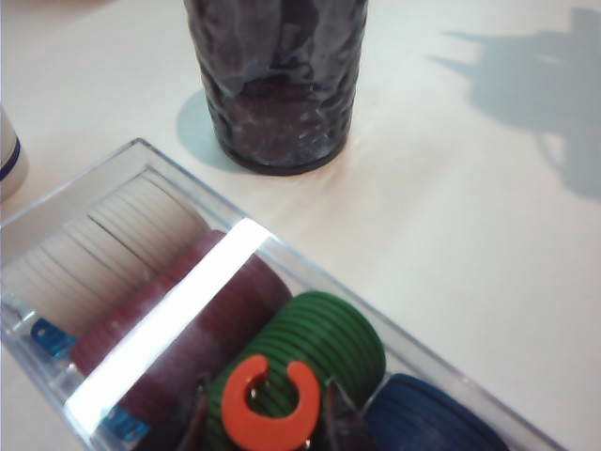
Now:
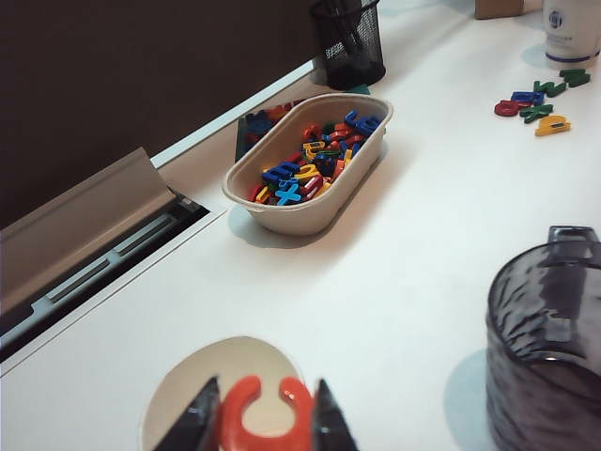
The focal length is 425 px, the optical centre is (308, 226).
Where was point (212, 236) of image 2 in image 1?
out of view
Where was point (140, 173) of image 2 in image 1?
out of view
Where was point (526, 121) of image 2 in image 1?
out of view
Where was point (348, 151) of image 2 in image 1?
out of view
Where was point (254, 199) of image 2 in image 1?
out of view
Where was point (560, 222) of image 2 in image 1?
out of view
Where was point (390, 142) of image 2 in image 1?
out of view
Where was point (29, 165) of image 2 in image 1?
out of view
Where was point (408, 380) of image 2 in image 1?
[147, 99]
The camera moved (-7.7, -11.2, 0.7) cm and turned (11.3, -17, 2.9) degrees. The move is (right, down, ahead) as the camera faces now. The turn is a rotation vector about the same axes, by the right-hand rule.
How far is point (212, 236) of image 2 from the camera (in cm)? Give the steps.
In image 1: out of view, so can't triangulate
Estimated depth: about 41.0 cm
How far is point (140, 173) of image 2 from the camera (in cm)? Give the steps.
In image 1: out of view, so can't triangulate
Estimated depth: about 47.0 cm
